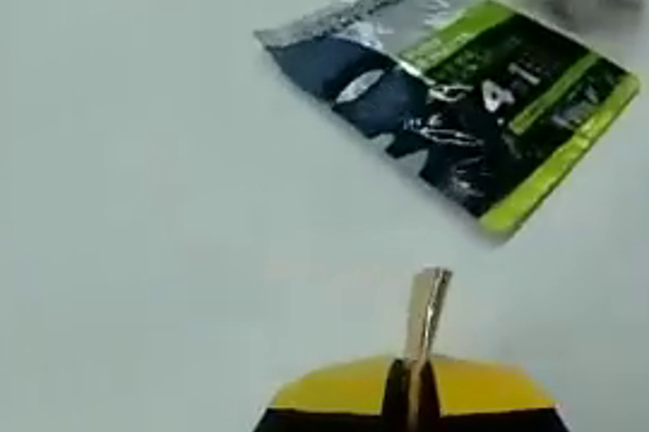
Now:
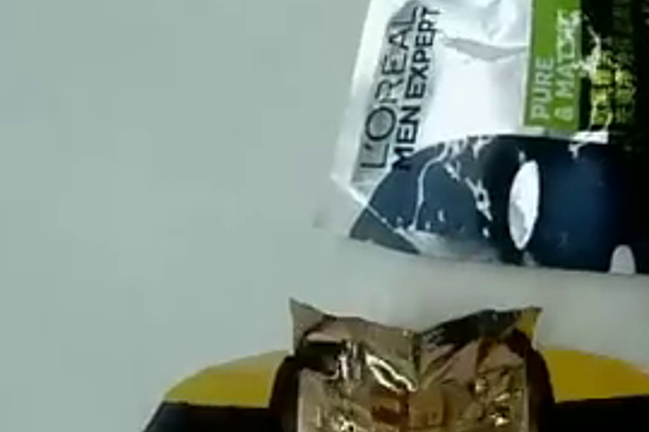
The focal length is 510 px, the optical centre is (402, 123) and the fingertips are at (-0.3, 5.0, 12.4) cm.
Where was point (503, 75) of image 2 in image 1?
[409, 34]
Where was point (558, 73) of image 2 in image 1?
[441, 48]
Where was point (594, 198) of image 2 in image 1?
[395, 106]
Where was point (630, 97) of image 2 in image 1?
[468, 77]
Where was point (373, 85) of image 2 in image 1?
[346, 6]
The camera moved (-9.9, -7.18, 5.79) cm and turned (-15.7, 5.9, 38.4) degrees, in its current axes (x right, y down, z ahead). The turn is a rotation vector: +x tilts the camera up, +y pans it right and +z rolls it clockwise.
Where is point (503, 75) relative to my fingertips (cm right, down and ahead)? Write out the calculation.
Match in image 1: (409, 34)
Lens distortion: small
Corrected for the turn = (409, 34) rotated by (15.7, -5.9, -38.4) degrees = (247, -77)
Shift in x = 247 - 503 = -256 px
Pixels from centre = 247 - 402 = -155 px
Depth = (focal length · move right - pixels from centre · move ahead) / shift = (510 · (-9.9) - (-155) · 5.79) / (-256) = (-5049 - (-897.45)) / (-256) = -4151.55 / (-256) = 16.2 cm
Right of the camera = (x - centre x) · depth / focal length = (503 - 402) · 16.2 / 510 = 3.2 cm
Down from the camera = (y - centre y) · depth / focal length = (75 - 123) · 16.2 / 510 = -1.5 cm
From the fingertips = (right, down, depth) - fingertips = (3.2, -1.5, 16.2) - (-0.3, 5.0, 12.4) = (3.5, -6.5, 3.8) cm
Is that point where the fingertips would close? no
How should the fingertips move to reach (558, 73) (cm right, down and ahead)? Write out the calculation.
Match in image 1: (441, 48)
Lens distortion: small
Corrected for the turn = (441, 48) rotated by (15.7, -5.9, -38.4) degrees = (285, -86)
Shift in x = 285 - 558 = -273 px
Pixels from centre = 285 - 402 = -117 px
Depth = (focal length · move right - pixels from centre · move ahead) / shift = (510 · (-9.9) - (-117) · 5.79) / (-273) = (-5049 - (-677.43)) / (-273) = -4371.57 / (-273) = 16.0 cm
Right of the camera ≈ 5.1 cm
Down from the camera ≈ -1.7 cm
From the fingertips = (right, down, depth) - fingertips = (5.1, -1.7, 16.0) - (-0.3, 5.0, 12.4) = (5.4, -6.7, 3.6) cm
Is that point where the fingertips would close? no
